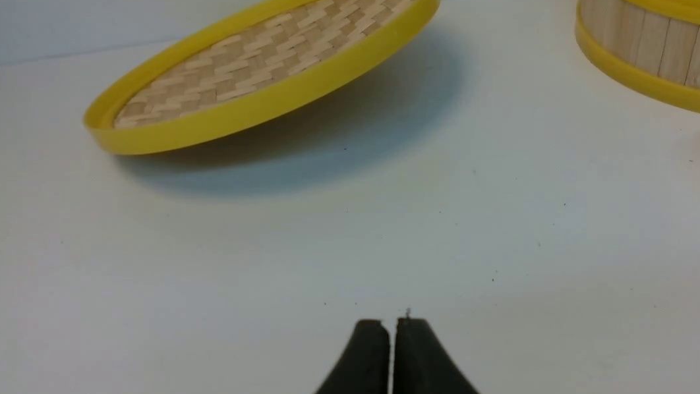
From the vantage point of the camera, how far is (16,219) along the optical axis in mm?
389

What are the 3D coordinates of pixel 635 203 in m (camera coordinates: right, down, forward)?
(0.158, 0.004, 0.324)

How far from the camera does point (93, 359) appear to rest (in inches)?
11.51

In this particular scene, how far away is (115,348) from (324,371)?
10.7cm

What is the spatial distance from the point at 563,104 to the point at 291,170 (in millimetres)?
193

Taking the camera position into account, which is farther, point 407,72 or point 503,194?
point 407,72

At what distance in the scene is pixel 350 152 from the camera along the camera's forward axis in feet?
1.30

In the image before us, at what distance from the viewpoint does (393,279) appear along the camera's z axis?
0.31 metres

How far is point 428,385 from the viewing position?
0.09m

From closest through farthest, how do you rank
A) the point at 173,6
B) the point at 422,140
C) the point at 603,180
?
1. the point at 603,180
2. the point at 422,140
3. the point at 173,6

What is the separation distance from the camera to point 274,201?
1.207ft

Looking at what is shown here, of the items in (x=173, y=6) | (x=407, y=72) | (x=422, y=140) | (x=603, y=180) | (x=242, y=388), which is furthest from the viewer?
(x=173, y=6)

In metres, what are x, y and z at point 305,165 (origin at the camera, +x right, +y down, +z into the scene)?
(-0.029, -0.021, 0.394)

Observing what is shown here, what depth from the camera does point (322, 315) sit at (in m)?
0.29

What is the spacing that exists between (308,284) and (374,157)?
0.11m

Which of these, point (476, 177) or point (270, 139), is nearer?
point (476, 177)

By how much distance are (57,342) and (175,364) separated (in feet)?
0.22

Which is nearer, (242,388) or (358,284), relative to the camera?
(242,388)

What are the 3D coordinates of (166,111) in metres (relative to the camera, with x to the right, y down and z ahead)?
(-0.131, -0.061, 0.437)

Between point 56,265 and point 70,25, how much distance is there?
31.9 centimetres

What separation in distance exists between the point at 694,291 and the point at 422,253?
131 mm

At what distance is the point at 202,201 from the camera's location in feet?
1.24

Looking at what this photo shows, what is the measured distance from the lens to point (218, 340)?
29.1 cm
